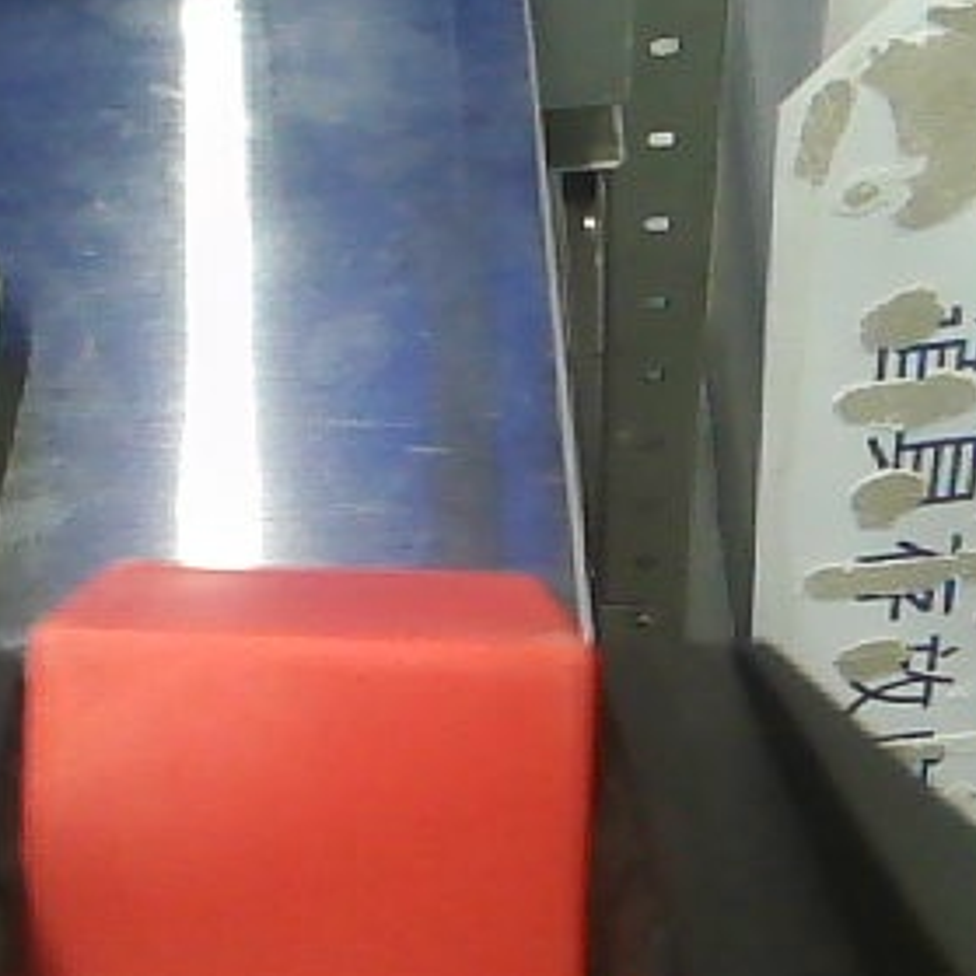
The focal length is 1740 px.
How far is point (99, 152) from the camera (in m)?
0.510
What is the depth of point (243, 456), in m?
0.413
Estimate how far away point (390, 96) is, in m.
0.514
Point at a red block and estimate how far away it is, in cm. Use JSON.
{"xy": [306, 785], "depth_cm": 9.7}
